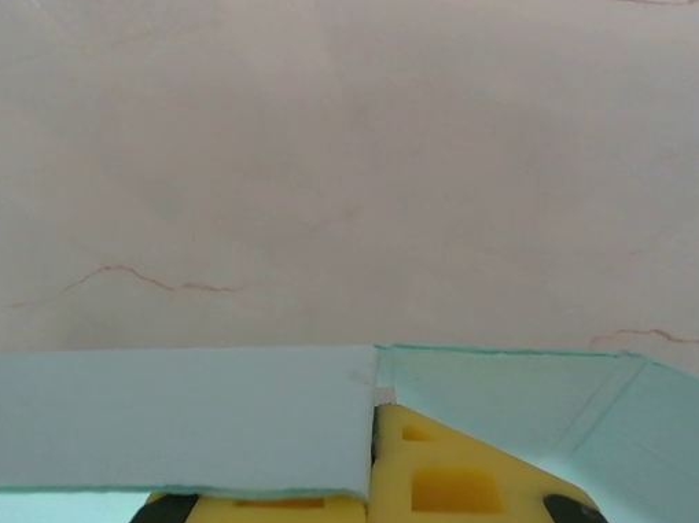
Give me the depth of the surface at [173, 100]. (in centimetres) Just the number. 29.6
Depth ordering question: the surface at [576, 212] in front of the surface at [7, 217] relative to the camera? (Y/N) Y
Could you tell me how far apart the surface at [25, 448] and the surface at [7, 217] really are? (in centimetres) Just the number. 25.9
